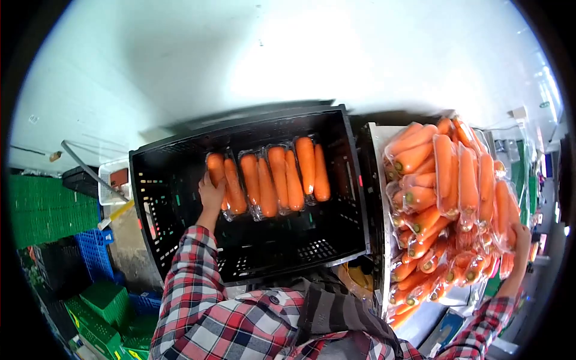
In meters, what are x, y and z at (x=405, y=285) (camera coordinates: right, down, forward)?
(0.358, 0.331, 0.430)

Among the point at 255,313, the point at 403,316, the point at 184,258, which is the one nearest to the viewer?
the point at 255,313

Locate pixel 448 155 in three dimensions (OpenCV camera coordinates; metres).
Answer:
(0.425, -0.069, 0.362)

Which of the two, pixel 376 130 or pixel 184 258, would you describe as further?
pixel 376 130

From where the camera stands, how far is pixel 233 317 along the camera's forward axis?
14.9cm

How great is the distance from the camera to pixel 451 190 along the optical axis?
333 mm

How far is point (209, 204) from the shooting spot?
450 millimetres

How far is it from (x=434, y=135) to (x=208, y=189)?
66.1 cm

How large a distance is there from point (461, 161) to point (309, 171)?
18.39 inches

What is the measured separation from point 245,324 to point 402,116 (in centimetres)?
70.2

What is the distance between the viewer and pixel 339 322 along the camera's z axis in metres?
0.18

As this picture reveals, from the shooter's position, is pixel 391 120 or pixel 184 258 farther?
pixel 391 120

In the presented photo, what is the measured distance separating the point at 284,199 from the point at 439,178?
463 millimetres

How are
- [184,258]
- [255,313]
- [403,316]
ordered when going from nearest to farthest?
[255,313] < [184,258] < [403,316]

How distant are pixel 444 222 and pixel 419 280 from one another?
7.90 inches

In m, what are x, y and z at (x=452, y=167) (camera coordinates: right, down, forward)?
(0.427, -0.034, 0.350)

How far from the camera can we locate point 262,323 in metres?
0.16

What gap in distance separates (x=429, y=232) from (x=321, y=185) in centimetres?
36.9

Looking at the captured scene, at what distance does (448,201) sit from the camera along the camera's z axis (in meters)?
0.33

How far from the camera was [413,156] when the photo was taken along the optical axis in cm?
39.5

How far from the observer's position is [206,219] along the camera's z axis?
416 millimetres

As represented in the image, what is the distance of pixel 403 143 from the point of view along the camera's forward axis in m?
0.42
